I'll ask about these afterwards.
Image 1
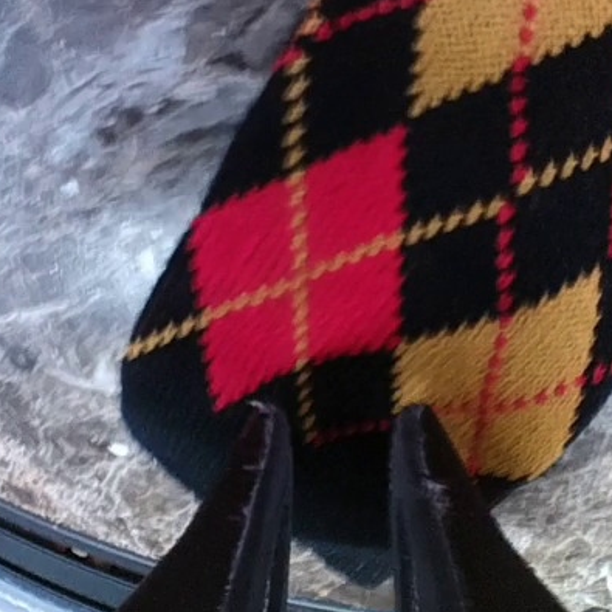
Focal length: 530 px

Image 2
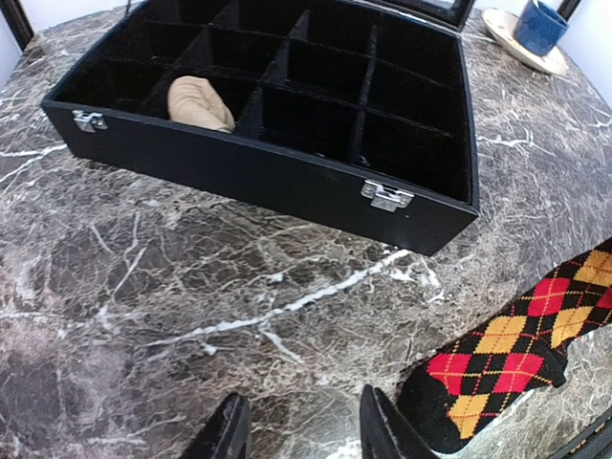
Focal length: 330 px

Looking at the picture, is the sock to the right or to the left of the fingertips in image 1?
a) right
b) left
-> a) right
